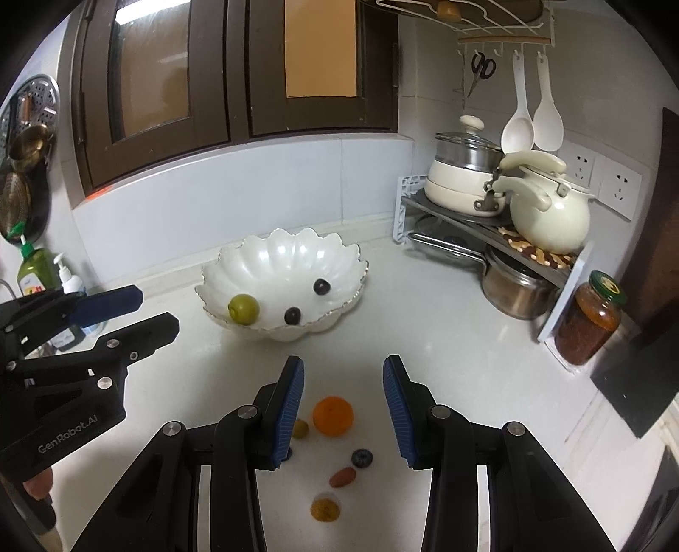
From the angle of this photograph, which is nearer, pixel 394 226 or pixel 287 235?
pixel 287 235

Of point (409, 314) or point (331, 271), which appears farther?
point (331, 271)

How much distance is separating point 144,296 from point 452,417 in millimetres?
609

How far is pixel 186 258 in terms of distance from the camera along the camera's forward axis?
1.559 feet

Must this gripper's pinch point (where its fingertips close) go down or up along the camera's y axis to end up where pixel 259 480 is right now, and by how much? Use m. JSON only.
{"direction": "down", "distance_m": 0.165}

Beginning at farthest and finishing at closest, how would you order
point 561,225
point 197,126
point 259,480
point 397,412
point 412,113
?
point 412,113 > point 197,126 > point 561,225 > point 259,480 > point 397,412

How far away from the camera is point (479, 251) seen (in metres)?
0.506

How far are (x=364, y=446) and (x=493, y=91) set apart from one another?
2.047ft

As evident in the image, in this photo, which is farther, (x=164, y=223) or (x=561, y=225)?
(x=164, y=223)

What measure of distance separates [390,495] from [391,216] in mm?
580

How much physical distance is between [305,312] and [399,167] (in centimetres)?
40.6

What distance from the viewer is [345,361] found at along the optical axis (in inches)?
13.79

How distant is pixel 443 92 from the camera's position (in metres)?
0.465

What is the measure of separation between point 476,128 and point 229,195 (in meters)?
0.491

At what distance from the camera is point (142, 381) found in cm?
29.9

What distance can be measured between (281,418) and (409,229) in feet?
1.889

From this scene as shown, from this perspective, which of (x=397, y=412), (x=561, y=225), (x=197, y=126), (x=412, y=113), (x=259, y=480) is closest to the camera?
(x=397, y=412)

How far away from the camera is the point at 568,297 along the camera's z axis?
27.3 centimetres

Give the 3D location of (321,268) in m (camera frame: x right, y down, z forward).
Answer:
(-0.041, -0.043, 0.497)

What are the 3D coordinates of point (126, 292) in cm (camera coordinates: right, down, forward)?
(-14.4, 0.1, 13.0)

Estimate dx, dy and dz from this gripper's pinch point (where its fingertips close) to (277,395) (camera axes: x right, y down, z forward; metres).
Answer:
(-0.025, 0.001, -0.040)

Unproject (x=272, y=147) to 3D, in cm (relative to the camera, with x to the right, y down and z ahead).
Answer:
(-13.3, -27.3, 42.8)

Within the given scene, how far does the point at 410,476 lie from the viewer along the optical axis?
0.221 m

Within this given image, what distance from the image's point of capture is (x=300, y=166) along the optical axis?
0.474 m

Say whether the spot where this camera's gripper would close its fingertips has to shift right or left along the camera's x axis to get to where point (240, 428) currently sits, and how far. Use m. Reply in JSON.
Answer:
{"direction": "left", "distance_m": 0.032}

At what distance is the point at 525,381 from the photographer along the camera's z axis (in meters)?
0.301

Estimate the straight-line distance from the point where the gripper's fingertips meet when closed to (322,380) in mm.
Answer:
214
